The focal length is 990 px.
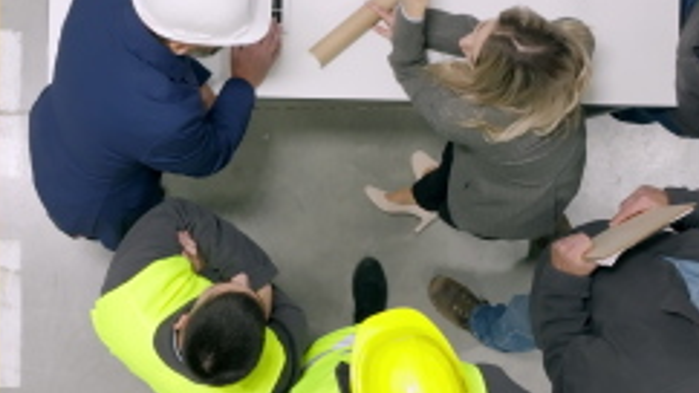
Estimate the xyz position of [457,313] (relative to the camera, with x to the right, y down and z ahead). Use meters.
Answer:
(0.39, 0.45, 3.92)

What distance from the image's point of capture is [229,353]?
7.82 feet

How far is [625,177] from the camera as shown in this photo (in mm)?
4240

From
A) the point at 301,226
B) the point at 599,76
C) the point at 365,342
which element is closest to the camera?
the point at 365,342

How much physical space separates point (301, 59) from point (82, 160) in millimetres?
725

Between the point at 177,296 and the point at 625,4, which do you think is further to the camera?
the point at 625,4

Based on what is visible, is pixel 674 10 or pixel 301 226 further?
pixel 301 226

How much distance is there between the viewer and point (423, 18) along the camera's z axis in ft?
9.69

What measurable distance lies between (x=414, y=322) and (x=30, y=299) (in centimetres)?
170

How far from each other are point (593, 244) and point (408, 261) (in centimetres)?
111

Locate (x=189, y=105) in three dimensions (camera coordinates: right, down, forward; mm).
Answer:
(-438, -250, 2676)

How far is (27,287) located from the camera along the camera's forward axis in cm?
371

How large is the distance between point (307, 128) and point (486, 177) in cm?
100

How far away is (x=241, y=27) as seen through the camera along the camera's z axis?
260 centimetres

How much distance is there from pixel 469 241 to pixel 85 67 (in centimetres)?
193

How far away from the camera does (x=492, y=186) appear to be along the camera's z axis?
10.4 feet

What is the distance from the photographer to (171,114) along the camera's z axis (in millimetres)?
2650

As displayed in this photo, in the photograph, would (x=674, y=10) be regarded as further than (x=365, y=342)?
Yes

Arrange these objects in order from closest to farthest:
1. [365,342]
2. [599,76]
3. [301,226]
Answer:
1. [365,342]
2. [599,76]
3. [301,226]

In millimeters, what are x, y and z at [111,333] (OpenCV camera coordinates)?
(-660, 383, 2676)

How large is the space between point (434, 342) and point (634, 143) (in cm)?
188

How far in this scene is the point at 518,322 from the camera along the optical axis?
368 centimetres

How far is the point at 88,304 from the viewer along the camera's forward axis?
3.75 meters
